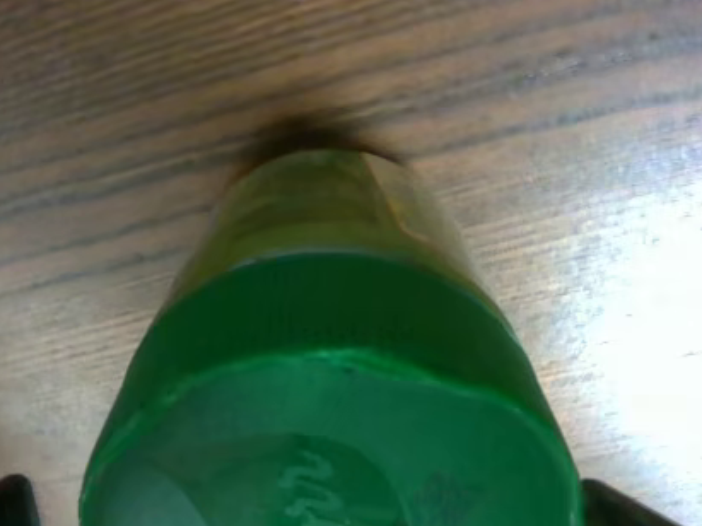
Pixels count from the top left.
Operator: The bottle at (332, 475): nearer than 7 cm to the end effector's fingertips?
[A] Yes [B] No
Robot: [A] Yes
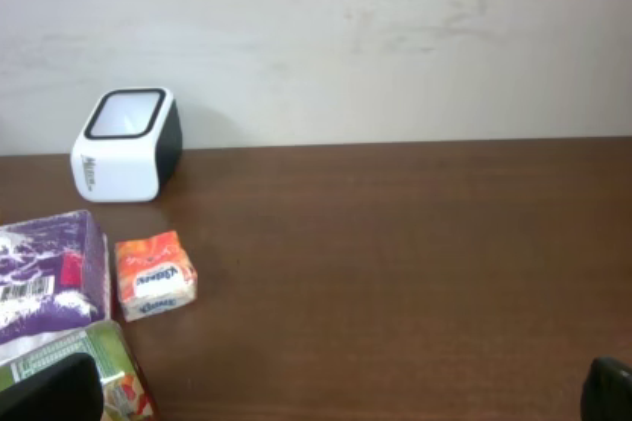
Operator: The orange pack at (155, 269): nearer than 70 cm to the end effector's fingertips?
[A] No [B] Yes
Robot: [B] Yes
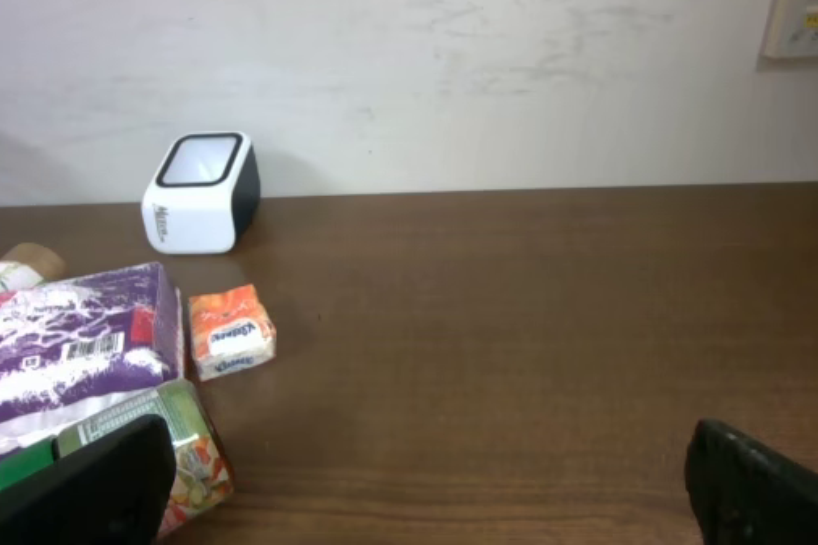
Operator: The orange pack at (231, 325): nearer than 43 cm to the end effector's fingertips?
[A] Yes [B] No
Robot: [A] Yes
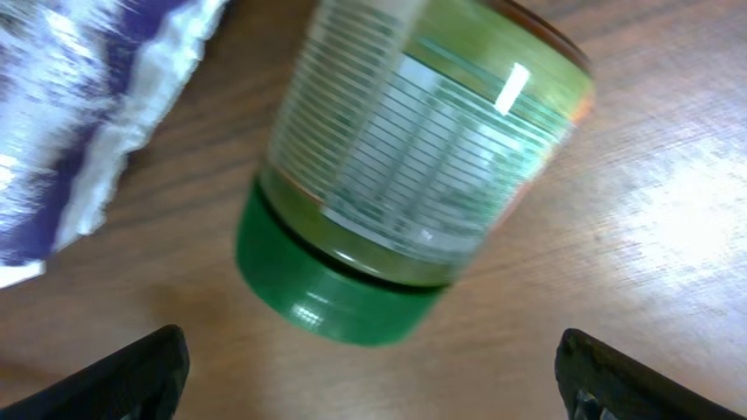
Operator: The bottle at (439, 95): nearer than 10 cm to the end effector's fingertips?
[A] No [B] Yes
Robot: [B] Yes
